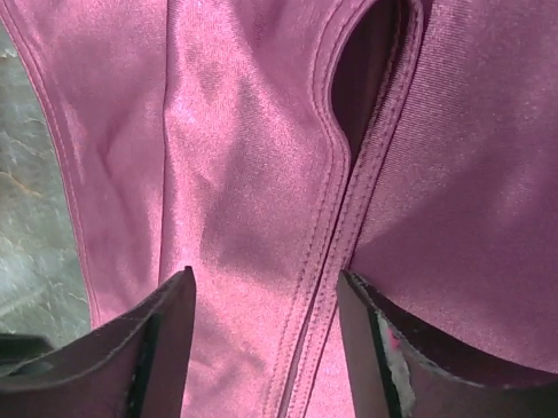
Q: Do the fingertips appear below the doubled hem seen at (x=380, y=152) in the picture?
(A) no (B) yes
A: (B)
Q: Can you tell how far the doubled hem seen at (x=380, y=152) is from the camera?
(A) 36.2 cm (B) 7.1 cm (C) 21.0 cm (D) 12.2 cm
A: (D)
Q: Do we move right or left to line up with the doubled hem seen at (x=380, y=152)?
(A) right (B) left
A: (A)
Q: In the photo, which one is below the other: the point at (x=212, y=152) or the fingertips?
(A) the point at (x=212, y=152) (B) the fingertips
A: (B)
